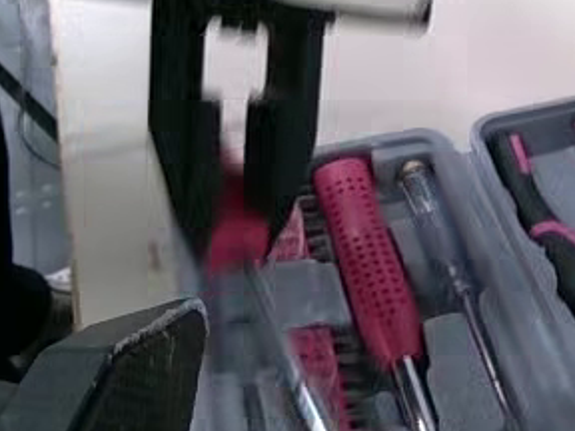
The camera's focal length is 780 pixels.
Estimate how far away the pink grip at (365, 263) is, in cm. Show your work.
Physical size ≈ 2.1 cm
Edge pixels: (342, 271), (395, 254)
Apparent size = √((395 − 342)² + (271 − 254)²) = 56 px
Depth = focal length × physical size / apparent size = 780 × 2.1 / 56 = 29.2 cm
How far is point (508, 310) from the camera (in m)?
0.277
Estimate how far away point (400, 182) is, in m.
0.329
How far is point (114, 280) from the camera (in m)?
0.318
